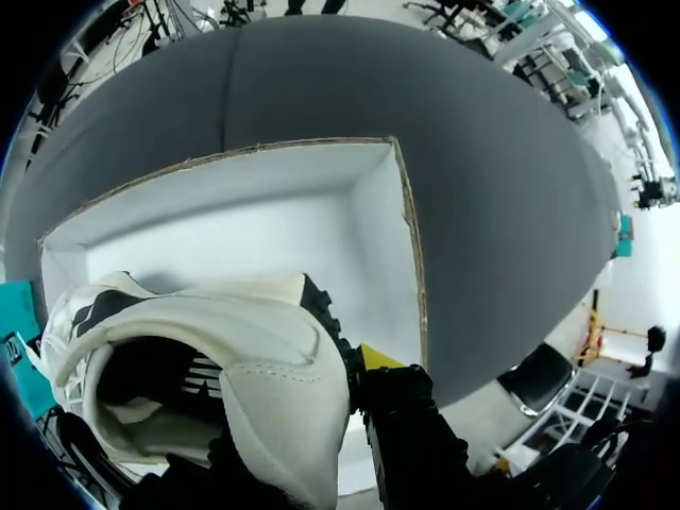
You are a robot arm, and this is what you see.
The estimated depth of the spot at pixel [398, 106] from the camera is 237 millimetres.
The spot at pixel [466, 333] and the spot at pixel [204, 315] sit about 302 millimetres from each other.
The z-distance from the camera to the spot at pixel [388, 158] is 132 millimetres.
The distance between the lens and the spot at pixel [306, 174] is 158 millimetres.
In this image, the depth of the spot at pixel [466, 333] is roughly 259 millimetres.
